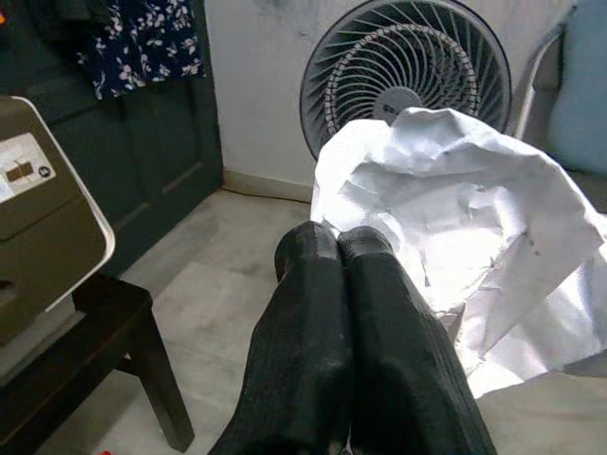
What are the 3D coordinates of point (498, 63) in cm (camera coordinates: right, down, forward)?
(21.7, -18.0, 42.4)

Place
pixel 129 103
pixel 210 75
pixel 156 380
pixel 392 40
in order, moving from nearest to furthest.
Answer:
pixel 392 40 → pixel 156 380 → pixel 129 103 → pixel 210 75

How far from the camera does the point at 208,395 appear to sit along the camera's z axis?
2.754 feet

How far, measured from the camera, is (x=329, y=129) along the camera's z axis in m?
0.499

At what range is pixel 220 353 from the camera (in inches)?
36.20

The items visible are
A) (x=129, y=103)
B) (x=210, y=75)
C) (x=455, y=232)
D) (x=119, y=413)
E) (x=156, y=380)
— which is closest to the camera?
(x=455, y=232)

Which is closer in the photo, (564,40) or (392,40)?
(392,40)

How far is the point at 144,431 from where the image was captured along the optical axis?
2.564 feet

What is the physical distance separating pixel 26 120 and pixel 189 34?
0.786m

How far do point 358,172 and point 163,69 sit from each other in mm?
1098

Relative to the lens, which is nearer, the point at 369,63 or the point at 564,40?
the point at 369,63

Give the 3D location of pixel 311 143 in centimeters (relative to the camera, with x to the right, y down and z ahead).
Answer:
(1.2, -10.8, 50.6)

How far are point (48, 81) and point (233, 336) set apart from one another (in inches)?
27.73

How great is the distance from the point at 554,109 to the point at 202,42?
1.034 metres

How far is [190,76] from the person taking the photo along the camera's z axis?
109.9 cm

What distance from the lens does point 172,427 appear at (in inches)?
27.47

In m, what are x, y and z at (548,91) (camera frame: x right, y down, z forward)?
(0.605, -0.330, 0.941)

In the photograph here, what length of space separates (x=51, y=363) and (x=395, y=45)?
53.7 centimetres

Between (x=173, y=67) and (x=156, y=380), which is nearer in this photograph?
(x=156, y=380)

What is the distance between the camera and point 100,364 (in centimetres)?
47.4

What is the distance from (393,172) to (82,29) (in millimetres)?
932

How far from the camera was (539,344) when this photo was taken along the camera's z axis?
11.1 cm

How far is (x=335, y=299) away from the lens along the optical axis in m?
0.065
